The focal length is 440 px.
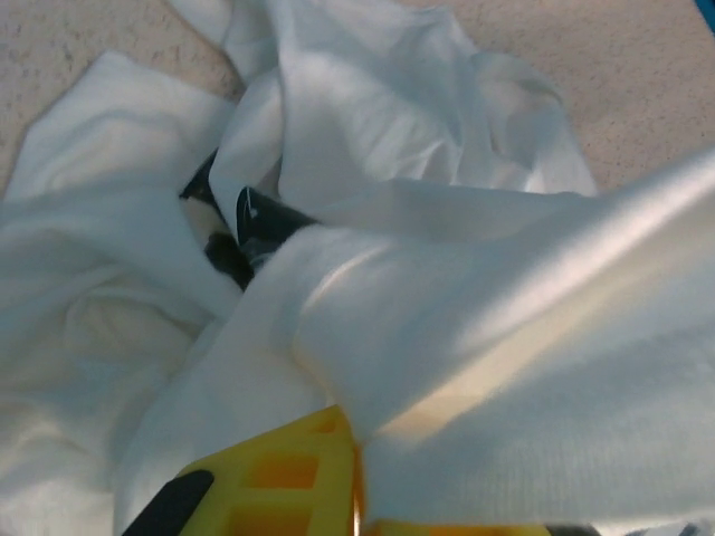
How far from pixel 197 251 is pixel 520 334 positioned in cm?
14.2

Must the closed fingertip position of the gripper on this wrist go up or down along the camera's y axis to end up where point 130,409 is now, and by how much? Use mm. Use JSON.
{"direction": "down", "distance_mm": 28}

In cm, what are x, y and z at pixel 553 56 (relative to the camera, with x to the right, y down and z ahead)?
(17.3, -18.6, 38.0)

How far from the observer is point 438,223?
0.187 meters

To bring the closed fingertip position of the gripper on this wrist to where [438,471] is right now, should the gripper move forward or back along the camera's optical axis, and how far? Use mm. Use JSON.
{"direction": "back", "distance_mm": 33}

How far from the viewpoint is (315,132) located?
20.7 centimetres

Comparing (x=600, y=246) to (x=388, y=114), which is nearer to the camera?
(x=600, y=246)

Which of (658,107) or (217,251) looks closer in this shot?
(217,251)

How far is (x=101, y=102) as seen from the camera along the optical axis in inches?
8.91

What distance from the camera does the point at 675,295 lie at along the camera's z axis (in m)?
0.068

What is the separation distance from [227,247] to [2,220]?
108mm

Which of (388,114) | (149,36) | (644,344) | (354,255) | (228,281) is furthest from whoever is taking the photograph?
(149,36)

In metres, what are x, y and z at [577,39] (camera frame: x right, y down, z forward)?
(0.204, -0.211, 0.399)

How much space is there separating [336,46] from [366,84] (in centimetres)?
2.6

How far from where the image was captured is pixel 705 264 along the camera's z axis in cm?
6.9

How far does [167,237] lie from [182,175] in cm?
7.3

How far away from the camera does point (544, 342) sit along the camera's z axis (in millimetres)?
69

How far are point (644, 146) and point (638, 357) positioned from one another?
419mm

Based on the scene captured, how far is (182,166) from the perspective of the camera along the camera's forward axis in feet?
0.772

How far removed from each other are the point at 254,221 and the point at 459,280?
0.406 feet

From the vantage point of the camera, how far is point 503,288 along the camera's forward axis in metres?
0.071

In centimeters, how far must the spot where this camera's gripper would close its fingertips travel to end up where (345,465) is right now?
2.7

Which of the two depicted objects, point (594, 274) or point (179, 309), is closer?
point (594, 274)

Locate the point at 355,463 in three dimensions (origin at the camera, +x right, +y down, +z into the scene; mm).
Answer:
(0, 31, 68)

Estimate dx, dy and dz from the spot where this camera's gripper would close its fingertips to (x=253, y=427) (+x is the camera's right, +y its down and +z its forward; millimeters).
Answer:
(-34, 16, 43)

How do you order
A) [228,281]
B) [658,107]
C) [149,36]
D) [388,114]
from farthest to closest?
[658,107] > [149,36] > [388,114] > [228,281]

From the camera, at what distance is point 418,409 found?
68mm
